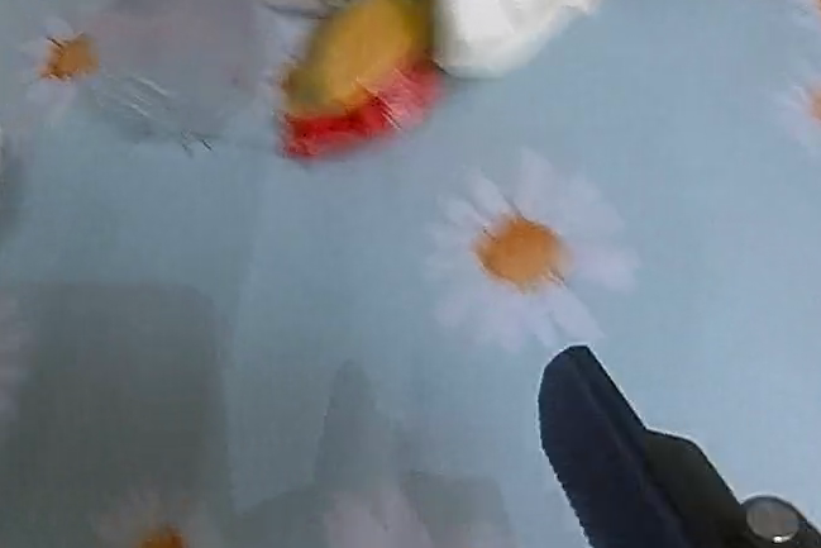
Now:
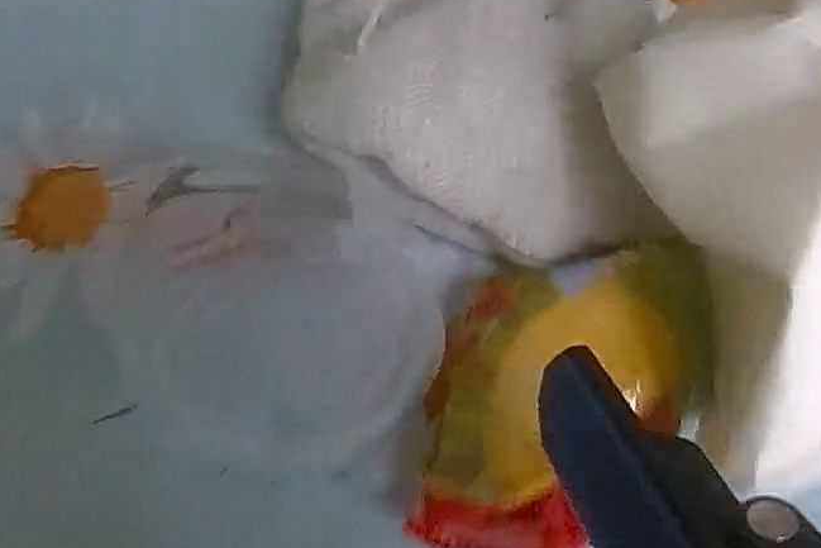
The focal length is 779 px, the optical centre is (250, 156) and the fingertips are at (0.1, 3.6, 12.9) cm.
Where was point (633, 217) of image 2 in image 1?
out of view
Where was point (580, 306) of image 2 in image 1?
[365, 6]
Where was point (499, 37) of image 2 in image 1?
out of view
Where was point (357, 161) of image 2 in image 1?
out of view
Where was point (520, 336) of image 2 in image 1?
[339, 32]
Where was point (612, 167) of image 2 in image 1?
out of view
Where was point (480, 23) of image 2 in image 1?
out of view
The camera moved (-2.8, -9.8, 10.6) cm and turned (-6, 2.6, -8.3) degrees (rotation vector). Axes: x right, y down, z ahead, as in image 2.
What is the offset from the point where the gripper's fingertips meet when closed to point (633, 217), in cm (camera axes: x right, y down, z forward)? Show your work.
Match in image 1: out of view, so can't triangulate
Depth by eye: about 14.2 cm
Right of the camera: about 7.6 cm
Down from the camera: about 1.2 cm
Offset = (right, down, depth) - fingertips = (7.6, 1.2, 14.2) - (0.1, 3.6, 12.9) = (7.5, -2.4, 1.3) cm
Between the fingers? no
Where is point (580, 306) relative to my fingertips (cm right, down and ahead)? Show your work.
Match in image 1: (365, 6)
Lens distortion: significant, but it mostly cancels in the depth
Corrected for the turn = (365, 6) rotated by (6, -2.6, 8.3) degrees = (358, -63)
Parallax in y = -63 - 306 = -369 px
Pixels from centre = -63 - 156 = -219 px
Depth = (focal length * move down - pixels from centre * move ahead) / parallax = (779 * (-9.8) - (-219) * 10.6) / (-369) = (-7634.2 - (-2321.4)) / (-369) = -5312.8 / (-369) = 14.4 cm
Right of the camera: about 6.6 cm
Down from the camera: about 3.0 cm
Offset = (right, down, depth) - fingertips = (6.6, 3.0, 14.4) - (0.1, 3.6, 12.9) = (6.5, -0.6, 1.5) cm
Between the fingers? no
